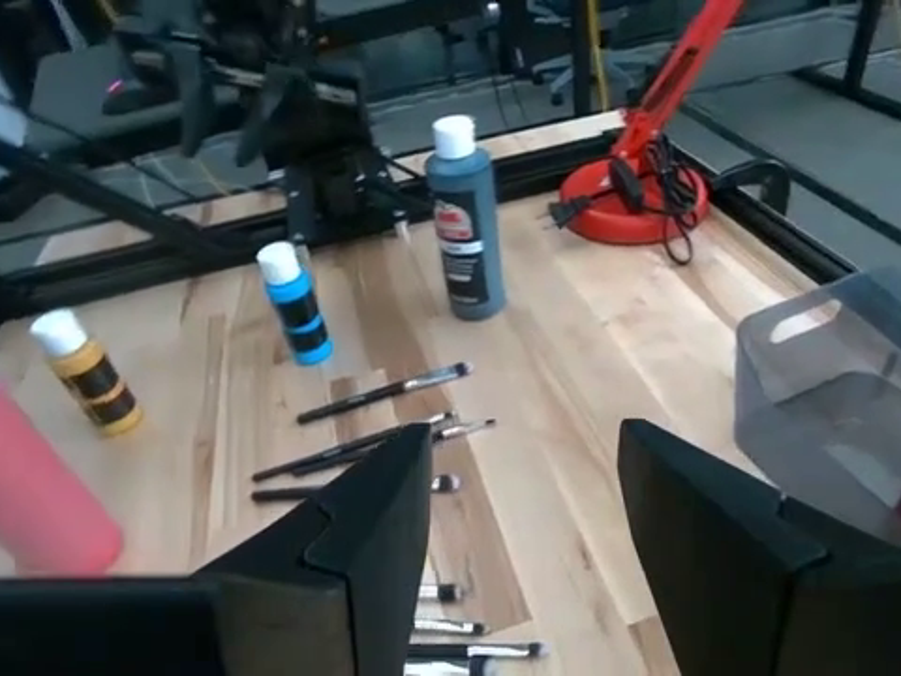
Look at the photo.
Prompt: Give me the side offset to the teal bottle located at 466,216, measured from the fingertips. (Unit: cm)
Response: left 2.1

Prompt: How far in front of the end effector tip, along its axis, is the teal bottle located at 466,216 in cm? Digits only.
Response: 36.4

